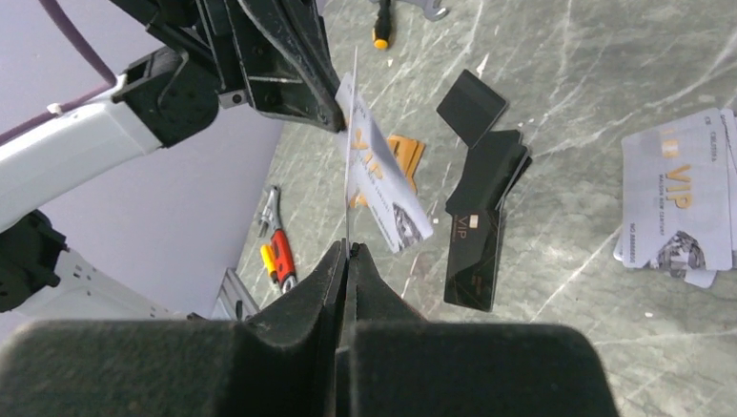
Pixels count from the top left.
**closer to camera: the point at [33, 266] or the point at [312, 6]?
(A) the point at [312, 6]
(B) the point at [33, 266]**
(A) the point at [312, 6]

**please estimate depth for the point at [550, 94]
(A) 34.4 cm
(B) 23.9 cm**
(A) 34.4 cm

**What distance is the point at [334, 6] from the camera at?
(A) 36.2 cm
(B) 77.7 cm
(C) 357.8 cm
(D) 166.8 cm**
(B) 77.7 cm

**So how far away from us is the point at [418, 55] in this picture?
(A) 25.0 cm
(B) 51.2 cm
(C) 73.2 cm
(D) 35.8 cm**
(B) 51.2 cm

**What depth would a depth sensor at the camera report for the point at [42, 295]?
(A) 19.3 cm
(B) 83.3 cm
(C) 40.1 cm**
(C) 40.1 cm

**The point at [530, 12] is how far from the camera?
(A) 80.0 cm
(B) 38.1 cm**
(B) 38.1 cm

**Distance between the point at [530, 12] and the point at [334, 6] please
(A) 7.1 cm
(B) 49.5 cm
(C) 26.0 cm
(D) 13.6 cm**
(B) 49.5 cm

